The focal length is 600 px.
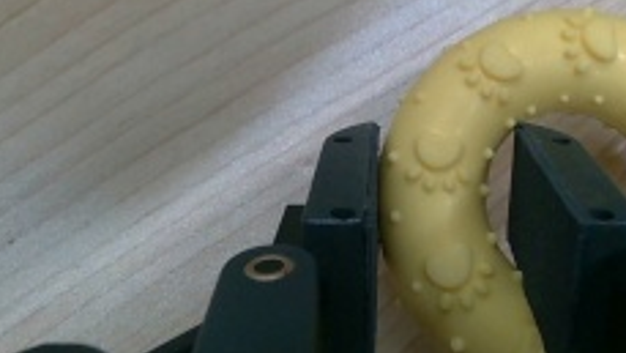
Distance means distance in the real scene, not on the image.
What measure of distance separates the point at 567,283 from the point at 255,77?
0.275ft

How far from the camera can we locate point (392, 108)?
0.130 meters

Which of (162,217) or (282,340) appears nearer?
(282,340)

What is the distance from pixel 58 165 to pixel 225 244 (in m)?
0.040

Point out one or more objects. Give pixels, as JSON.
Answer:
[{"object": "yellow ring toy", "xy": [452, 264]}]

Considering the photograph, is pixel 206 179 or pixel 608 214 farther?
pixel 206 179

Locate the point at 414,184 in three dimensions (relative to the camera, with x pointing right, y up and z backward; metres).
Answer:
(0.016, -0.001, -0.089)

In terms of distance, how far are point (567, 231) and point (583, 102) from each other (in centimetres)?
2.8

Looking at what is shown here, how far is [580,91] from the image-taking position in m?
0.089

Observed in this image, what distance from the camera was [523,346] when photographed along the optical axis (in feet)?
0.277

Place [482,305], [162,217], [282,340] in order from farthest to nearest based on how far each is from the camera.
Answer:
1. [162,217]
2. [482,305]
3. [282,340]

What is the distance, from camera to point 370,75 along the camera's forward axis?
0.132 metres

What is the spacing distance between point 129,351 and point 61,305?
0.055ft

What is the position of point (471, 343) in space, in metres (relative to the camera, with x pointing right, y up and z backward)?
(0.023, -0.024, -0.085)

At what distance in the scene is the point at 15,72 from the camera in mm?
139

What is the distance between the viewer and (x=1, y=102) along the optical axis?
0.451 feet

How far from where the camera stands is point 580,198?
7.4 centimetres

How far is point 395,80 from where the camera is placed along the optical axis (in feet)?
0.432
